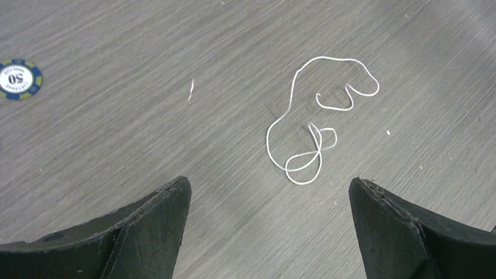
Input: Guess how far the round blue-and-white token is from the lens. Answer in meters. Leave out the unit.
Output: 0.268
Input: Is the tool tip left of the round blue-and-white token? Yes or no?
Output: No
